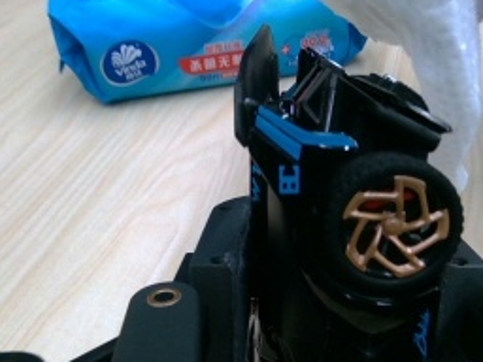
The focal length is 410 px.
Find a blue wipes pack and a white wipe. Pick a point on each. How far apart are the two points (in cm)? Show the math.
Blue wipes pack: at (153, 32), depth ≈ 25.5 cm
White wipe: at (417, 12), depth ≈ 9.6 cm
Difference across the image ≈ 12.8 cm
Depth difference = 25.5 - 9.6 = 15.9 cm
Total distance = sqrt(difference across the image^2 + depth difference^2) = sqrt(12.8^2 + 15.9^2) = 20.4 cm
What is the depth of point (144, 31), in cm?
25.4
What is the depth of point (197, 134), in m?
0.27
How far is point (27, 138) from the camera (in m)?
0.27
